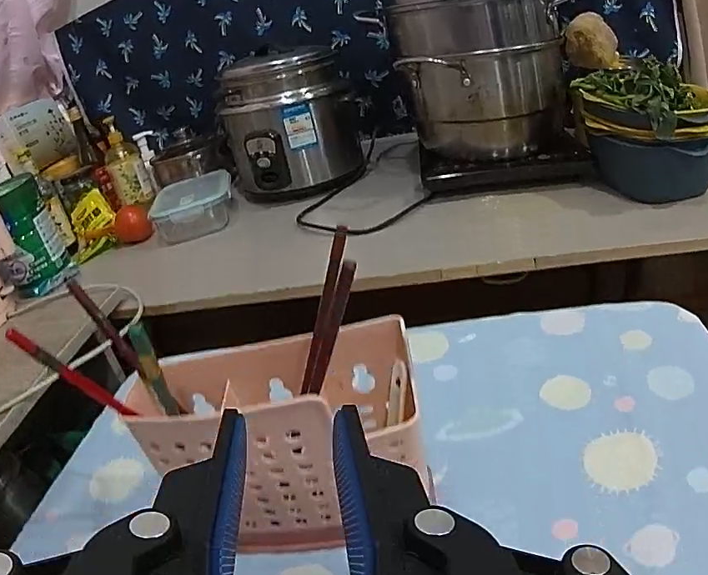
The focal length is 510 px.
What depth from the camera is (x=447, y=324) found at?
56.4 cm

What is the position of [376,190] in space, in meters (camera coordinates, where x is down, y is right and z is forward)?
(-0.169, 0.041, 0.891)

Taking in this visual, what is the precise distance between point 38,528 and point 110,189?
812mm

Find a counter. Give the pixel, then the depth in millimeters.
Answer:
[535, 231], 651 millimeters

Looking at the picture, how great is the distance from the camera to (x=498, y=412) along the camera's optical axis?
1.419 ft

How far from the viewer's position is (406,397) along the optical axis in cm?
33.4

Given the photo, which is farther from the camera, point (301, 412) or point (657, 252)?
point (657, 252)

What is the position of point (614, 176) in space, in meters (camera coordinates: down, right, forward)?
(-0.164, 0.390, 0.687)

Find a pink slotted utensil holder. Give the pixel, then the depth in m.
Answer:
(285,456), 0.302 m

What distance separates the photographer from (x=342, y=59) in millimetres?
1068

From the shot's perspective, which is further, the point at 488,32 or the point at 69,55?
the point at 69,55

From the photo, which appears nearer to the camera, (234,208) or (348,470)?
(348,470)

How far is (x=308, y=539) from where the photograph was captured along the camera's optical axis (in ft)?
1.134

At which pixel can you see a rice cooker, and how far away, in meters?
[285,127], 0.847 meters

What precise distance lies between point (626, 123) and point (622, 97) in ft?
0.122

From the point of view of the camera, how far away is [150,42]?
1061mm

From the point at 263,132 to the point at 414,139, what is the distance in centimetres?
41.7

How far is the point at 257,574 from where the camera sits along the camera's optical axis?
1.092ft

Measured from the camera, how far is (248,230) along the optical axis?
853 mm

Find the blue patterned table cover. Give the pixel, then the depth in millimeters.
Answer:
(577, 447), 374 millimeters

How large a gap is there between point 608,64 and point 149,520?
37.21 inches
